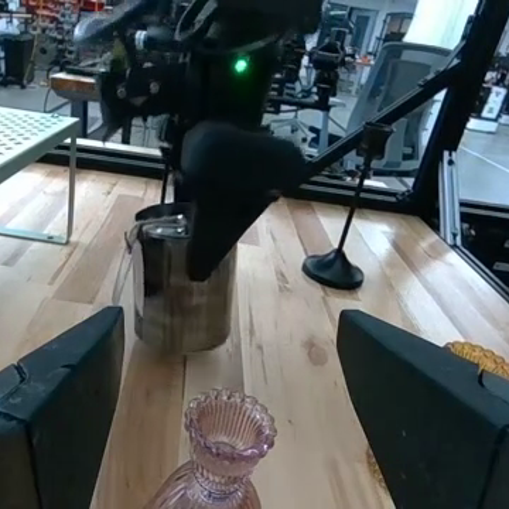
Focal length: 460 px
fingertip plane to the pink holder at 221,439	6.7 centimeters
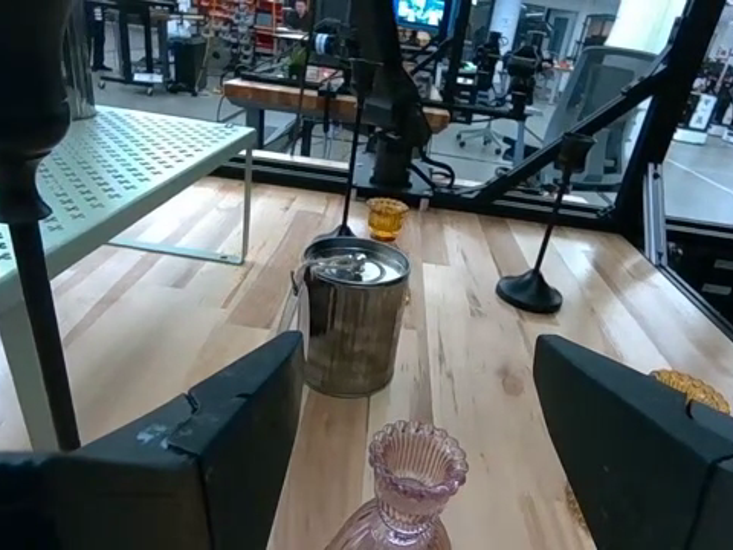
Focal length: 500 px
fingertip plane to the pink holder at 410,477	6.7 centimeters
